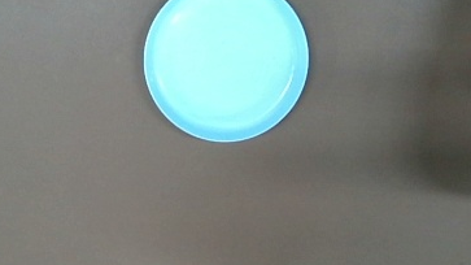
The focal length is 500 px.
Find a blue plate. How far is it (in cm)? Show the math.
Location: (225, 57)
Opposite edges: (144, 59), (308, 59)
Size in the image = 308 - 144 = 164 px
Real size ≈ 18.5 cm
Distance = focal length * real size / size in the image = 500 * 18.5 / 164 = 56.4 cm
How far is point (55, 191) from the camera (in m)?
0.630
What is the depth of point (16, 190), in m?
0.632
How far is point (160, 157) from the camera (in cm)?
61.4
